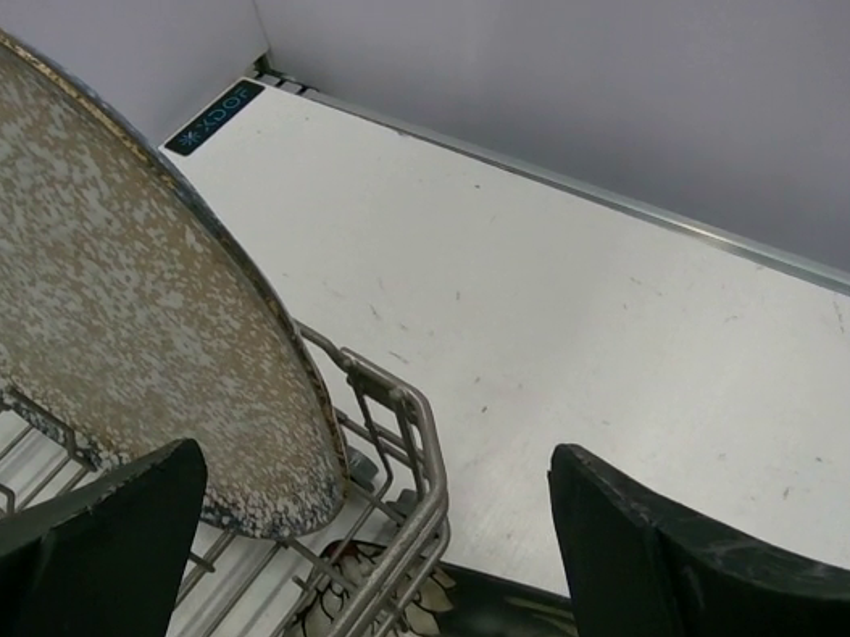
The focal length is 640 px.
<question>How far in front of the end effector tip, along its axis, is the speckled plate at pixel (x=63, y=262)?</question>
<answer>10.1 centimetres.</answer>
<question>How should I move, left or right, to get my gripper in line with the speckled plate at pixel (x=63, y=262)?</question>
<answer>Left.</answer>
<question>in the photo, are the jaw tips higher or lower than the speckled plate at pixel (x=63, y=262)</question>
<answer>Lower.</answer>
